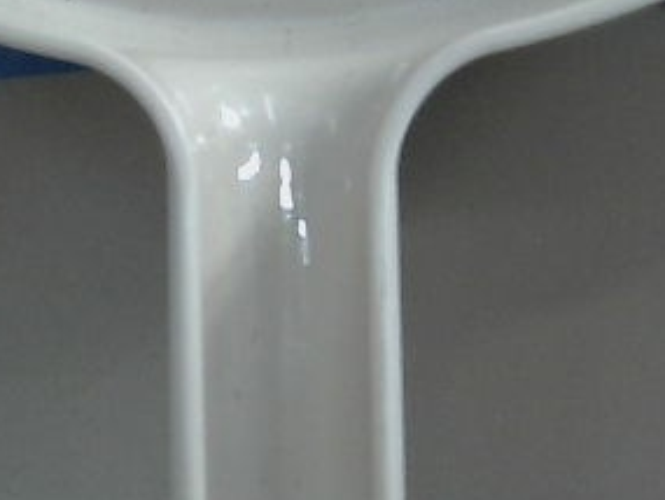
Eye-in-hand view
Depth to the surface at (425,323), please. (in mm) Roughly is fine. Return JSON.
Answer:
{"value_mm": 234}
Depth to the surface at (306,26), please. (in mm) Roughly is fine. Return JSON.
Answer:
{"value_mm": 162}
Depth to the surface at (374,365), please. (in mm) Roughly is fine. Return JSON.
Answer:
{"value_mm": 139}
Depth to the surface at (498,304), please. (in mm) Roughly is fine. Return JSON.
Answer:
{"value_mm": 235}
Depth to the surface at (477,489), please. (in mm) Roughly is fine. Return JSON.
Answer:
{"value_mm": 241}
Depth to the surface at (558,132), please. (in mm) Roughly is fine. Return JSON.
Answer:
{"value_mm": 230}
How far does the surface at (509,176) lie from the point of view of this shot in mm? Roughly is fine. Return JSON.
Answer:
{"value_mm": 231}
